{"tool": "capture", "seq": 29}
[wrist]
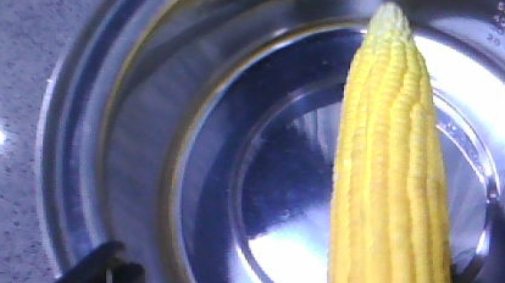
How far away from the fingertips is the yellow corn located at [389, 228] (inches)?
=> 4.7 inches
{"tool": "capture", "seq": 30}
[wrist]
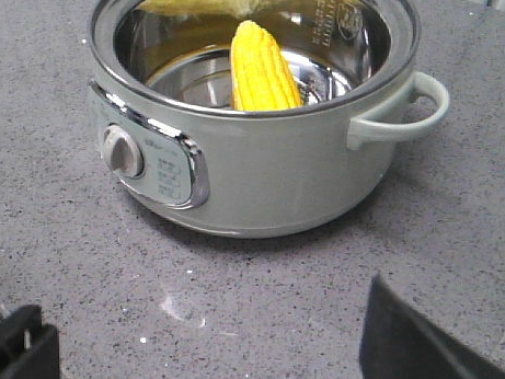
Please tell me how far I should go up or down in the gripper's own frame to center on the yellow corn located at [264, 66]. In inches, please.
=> 0.6 inches up
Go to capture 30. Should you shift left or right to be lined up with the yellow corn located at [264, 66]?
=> right
